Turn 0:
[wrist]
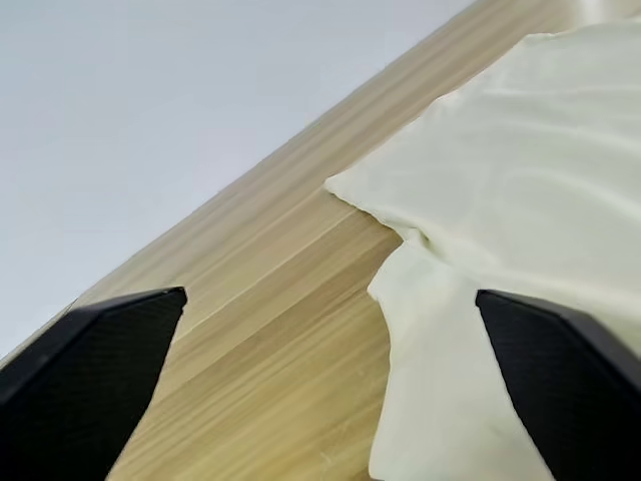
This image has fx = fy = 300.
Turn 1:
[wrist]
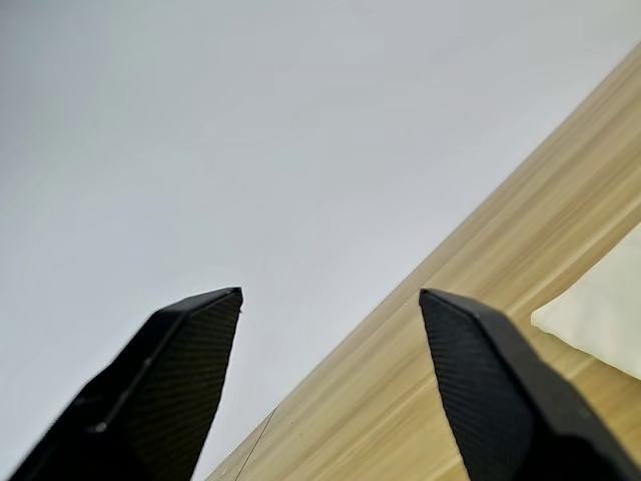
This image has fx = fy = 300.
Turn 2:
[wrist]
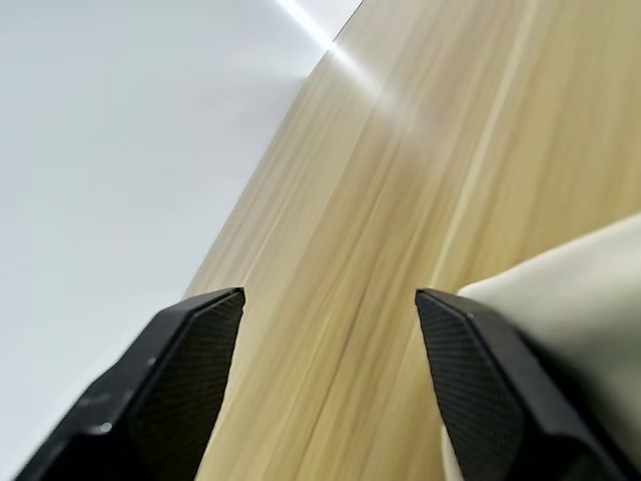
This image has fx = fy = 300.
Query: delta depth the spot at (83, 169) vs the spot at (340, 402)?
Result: That's about 30.7 cm.
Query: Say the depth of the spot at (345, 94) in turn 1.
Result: It's roughly 53.8 cm from the lens.
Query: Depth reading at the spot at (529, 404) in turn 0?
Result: The camera is 7.3 cm from the spot at (529, 404) in turn 0.
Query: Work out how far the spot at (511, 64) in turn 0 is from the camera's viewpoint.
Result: Around 33.7 cm.
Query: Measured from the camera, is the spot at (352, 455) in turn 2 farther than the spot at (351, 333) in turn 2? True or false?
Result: False.
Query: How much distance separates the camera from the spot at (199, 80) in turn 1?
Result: About 57.4 cm.
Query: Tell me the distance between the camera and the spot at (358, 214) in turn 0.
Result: That's 30.9 cm.
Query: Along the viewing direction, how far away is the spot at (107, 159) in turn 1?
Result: Depth: 63.4 cm.
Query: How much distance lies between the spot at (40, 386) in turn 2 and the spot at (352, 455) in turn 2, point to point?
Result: That's roughly 53.8 cm.
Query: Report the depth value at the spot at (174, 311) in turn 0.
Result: Close to 9.0 cm.
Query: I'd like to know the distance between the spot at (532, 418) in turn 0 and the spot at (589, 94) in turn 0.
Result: Looks like 30.3 cm.
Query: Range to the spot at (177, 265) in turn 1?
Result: It's 65.0 cm away.
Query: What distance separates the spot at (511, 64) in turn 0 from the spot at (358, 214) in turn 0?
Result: ~24.5 cm
